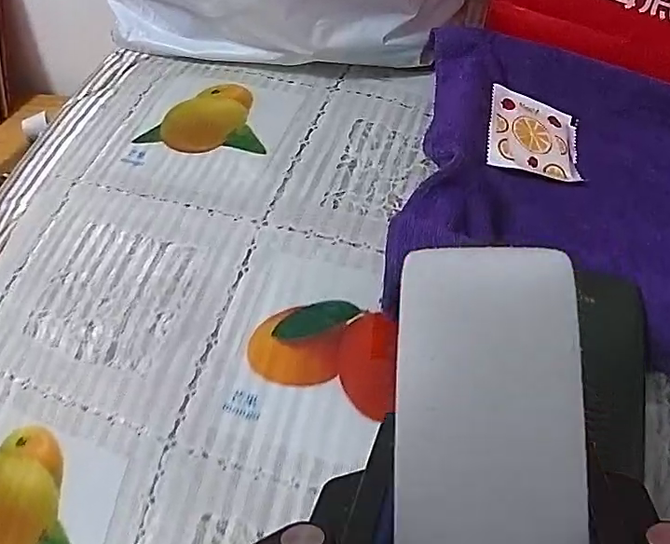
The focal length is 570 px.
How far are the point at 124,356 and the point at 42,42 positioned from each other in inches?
21.56

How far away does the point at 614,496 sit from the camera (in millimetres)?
78

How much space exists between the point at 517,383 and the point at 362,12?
0.30m

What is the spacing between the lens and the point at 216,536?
20.9 centimetres

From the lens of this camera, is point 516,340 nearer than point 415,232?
Yes

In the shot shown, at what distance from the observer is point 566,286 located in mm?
92

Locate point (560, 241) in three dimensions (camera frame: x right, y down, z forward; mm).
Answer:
(119, -17, 288)

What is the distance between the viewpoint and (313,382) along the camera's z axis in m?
0.25

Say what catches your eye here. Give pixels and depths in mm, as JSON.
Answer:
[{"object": "fruit-print table", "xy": [119, 272], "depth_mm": 282}]

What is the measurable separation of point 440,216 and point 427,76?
0.549 feet

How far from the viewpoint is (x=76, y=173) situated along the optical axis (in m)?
0.32

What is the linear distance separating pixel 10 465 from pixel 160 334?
9.8 centimetres

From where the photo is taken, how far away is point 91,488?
218mm

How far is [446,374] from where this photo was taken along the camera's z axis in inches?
3.49

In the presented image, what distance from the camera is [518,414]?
8.2 centimetres

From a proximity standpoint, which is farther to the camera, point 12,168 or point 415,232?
point 12,168

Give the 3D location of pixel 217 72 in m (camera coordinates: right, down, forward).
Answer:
(-0.086, -0.135, 0.375)

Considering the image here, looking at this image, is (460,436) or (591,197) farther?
(591,197)
